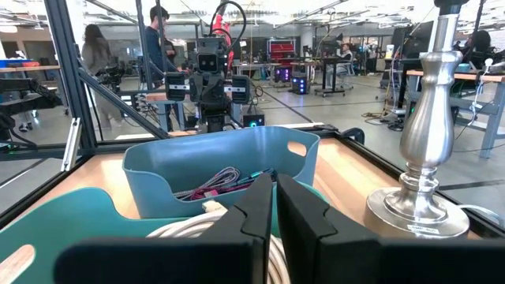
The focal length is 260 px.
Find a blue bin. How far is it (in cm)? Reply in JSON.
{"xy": [169, 166], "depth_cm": 45.3}
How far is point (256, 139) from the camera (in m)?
0.501
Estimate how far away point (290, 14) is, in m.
4.848
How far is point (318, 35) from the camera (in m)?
5.038
